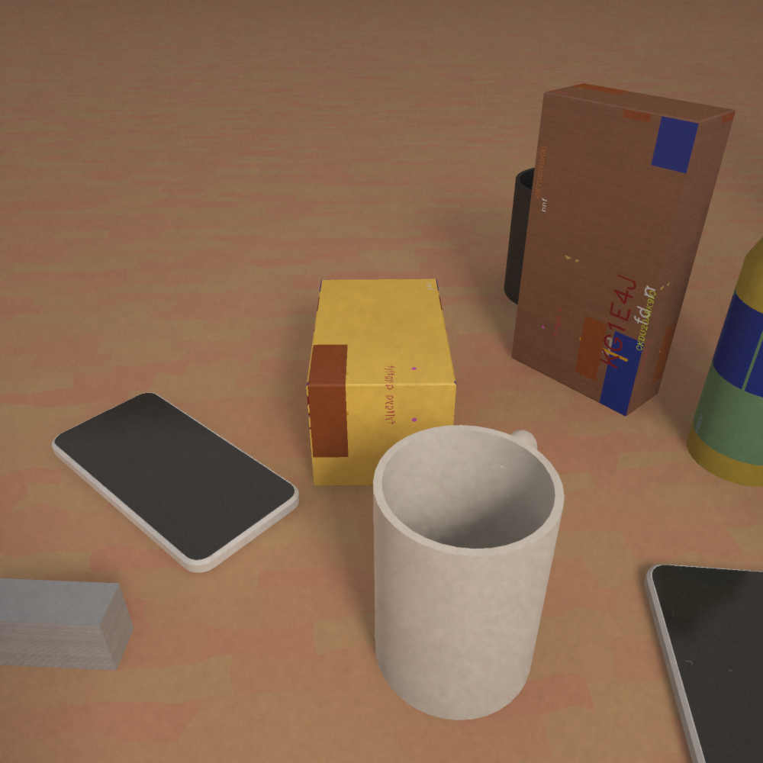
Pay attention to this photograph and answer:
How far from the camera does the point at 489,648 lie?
0.238 metres

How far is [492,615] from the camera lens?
8.95 inches

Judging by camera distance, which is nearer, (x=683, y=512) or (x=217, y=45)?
(x=683, y=512)

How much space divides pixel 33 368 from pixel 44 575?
19.6 centimetres

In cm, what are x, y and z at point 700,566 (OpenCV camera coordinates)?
(15.1, 8.8, 32.3)

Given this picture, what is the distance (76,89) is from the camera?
1.240 metres

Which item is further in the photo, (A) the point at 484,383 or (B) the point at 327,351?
(A) the point at 484,383

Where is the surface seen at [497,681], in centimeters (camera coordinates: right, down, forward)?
(4.3, 11.1, 25.2)

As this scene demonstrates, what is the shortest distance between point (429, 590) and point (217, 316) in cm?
35.8

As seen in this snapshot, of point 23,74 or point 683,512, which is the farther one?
point 23,74

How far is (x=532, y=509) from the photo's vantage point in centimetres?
25.9

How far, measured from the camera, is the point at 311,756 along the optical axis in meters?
0.251

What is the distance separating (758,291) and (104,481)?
0.342 meters

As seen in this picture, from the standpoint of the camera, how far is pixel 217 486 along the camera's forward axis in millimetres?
358

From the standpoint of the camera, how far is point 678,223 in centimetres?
35.4

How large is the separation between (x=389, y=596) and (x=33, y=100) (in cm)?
123.6

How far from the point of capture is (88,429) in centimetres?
39.9
